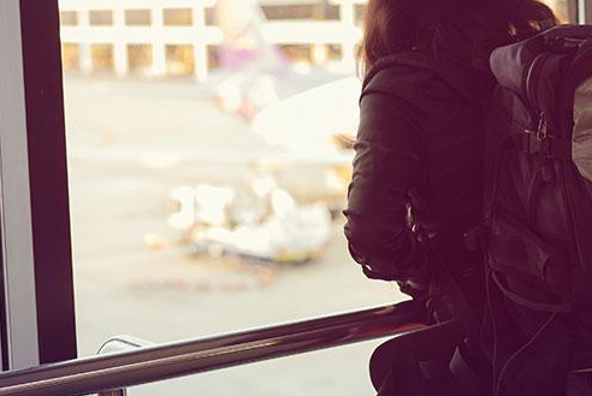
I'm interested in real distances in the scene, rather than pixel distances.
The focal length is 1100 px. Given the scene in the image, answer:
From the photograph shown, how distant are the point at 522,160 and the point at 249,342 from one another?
469 mm

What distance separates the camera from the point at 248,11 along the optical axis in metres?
3.74

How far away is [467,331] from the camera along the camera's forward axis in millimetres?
1452

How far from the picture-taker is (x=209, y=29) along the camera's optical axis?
150 inches

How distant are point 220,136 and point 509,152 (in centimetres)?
492

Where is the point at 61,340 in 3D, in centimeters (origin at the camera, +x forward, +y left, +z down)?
(181, 37, 23)

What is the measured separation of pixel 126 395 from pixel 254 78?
3.25 metres

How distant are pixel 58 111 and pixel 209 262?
6.25 m

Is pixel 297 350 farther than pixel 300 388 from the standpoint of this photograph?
No

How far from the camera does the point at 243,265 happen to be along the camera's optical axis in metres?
8.01

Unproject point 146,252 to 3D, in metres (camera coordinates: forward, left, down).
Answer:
(5.82, 0.78, 0.28)

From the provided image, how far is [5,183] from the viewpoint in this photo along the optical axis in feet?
5.99

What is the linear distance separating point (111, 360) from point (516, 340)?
1.70ft

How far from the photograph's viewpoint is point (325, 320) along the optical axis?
62.6 inches

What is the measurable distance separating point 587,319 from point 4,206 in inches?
39.5

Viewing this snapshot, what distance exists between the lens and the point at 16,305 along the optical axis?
1830mm

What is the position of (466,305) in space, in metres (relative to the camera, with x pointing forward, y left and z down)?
(1.46, -0.23, 0.14)

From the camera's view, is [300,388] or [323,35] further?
[300,388]

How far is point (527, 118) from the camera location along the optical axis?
1306 millimetres

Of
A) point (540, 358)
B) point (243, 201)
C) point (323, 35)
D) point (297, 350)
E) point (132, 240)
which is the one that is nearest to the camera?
point (540, 358)

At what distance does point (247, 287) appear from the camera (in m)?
8.37

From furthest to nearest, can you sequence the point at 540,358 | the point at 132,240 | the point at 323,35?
the point at 132,240, the point at 323,35, the point at 540,358

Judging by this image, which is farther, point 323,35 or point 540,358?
point 323,35
